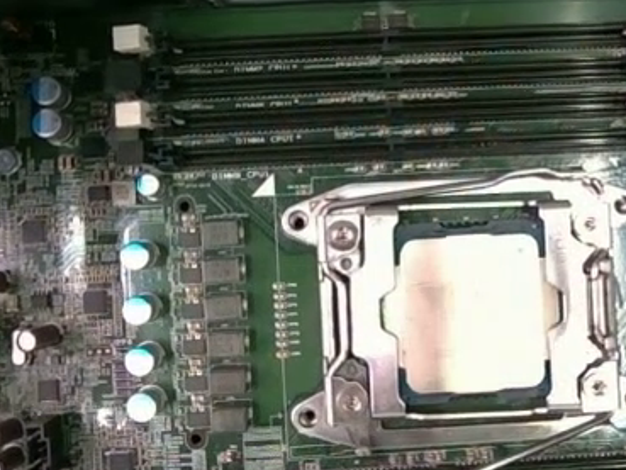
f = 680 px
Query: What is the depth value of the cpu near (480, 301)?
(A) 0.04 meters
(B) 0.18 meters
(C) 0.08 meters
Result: (B) 0.18 meters
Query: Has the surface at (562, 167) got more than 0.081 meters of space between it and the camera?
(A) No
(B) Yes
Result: (B) Yes
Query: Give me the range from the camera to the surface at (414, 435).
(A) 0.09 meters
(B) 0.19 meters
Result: (B) 0.19 meters
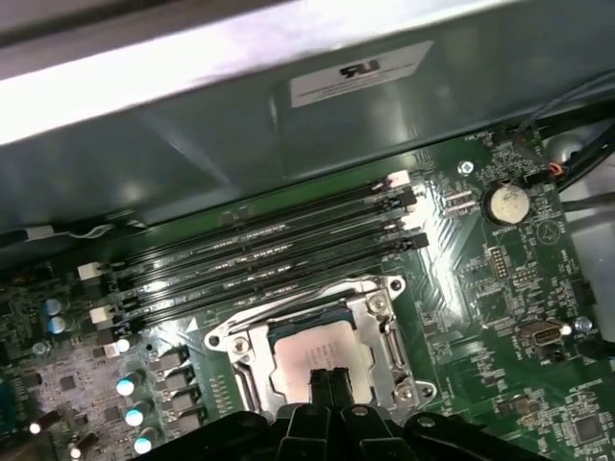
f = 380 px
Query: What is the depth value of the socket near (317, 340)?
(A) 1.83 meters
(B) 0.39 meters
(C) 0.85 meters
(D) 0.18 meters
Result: (D) 0.18 meters
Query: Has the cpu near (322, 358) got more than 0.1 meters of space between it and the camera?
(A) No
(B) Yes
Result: (B) Yes
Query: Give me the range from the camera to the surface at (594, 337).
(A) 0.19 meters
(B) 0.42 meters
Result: (A) 0.19 meters
